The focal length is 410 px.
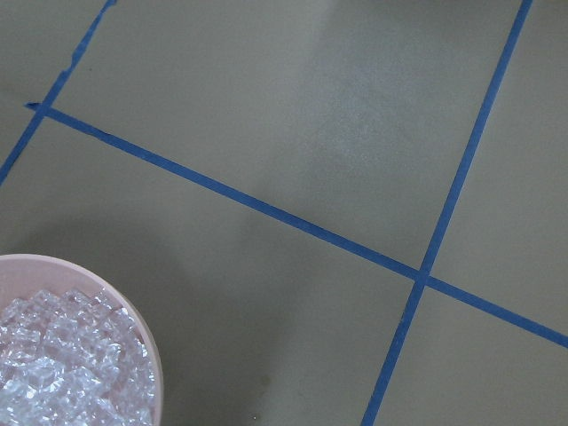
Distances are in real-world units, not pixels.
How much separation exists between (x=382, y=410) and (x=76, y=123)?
0.392 meters

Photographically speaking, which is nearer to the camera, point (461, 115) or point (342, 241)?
point (342, 241)

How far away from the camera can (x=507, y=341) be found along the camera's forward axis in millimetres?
373

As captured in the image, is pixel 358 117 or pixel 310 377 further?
pixel 358 117

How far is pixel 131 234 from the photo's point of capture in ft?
1.254

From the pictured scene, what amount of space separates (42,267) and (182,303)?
11.8 cm

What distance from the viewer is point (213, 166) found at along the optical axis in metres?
0.398

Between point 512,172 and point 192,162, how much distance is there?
31.6cm

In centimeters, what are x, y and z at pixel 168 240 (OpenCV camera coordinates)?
(-10.9, 2.7, 38.2)

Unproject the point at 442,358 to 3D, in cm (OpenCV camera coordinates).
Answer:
(14.1, 13.2, 36.9)

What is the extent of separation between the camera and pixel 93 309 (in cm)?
33.2

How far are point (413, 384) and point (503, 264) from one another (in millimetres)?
142

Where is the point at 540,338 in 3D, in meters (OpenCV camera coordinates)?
(0.234, 0.116, 0.375)

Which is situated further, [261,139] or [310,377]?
[261,139]

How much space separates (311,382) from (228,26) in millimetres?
361

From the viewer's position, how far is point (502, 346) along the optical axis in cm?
37.2

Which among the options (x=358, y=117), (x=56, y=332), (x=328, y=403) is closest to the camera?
(x=56, y=332)

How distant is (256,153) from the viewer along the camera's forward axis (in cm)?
40.2

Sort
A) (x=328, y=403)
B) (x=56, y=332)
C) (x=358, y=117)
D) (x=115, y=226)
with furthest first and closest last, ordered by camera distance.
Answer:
(x=358, y=117)
(x=115, y=226)
(x=328, y=403)
(x=56, y=332)

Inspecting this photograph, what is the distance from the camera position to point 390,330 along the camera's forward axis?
0.372 metres

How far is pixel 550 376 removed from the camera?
0.368m

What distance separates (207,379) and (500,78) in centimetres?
41.4

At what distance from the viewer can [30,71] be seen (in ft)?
1.356
